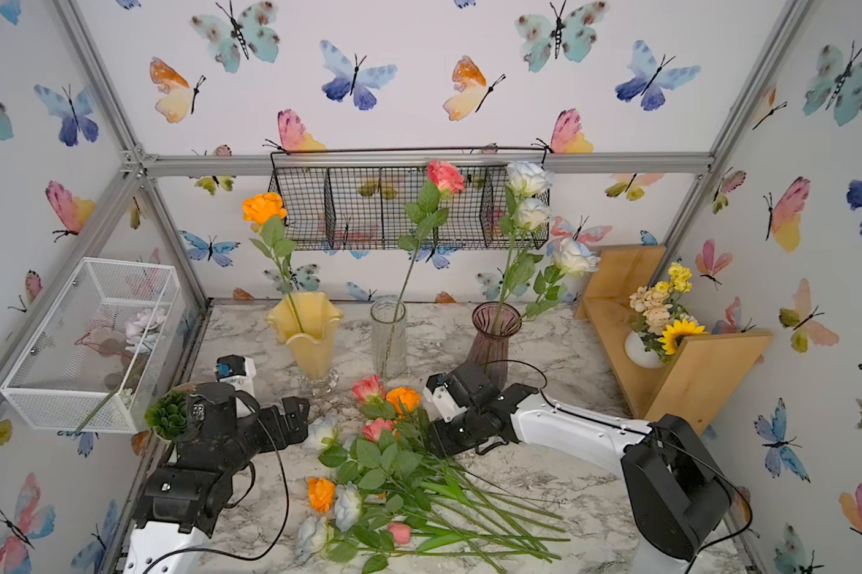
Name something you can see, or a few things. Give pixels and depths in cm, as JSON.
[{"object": "orange rose", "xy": [322, 491], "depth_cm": 86.0}, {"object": "clear ribbed glass vase", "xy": [387, 321], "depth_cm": 95.6}, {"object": "sunflower bouquet in white vase", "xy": [653, 312], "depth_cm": 88.5}, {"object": "pink rose lower small", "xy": [402, 533], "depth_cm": 83.3}, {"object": "white rose", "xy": [310, 537], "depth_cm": 79.6}, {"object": "white rose", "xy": [347, 504], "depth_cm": 83.5}]
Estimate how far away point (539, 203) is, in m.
0.844
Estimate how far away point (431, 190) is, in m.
0.846
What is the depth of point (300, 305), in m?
0.951
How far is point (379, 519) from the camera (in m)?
0.843
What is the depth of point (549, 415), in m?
0.607
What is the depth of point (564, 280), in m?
0.815
